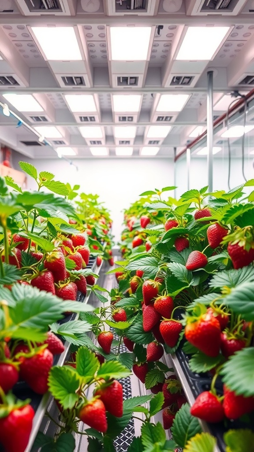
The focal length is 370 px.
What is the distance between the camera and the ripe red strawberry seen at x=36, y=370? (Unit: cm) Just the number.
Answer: 41.4
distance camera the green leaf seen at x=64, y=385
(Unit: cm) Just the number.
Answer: 43.4
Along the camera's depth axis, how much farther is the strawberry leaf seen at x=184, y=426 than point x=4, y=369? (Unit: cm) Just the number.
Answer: 11.0
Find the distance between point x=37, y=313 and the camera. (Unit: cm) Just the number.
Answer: 39.4
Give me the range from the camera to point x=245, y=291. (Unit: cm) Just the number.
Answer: 40.0
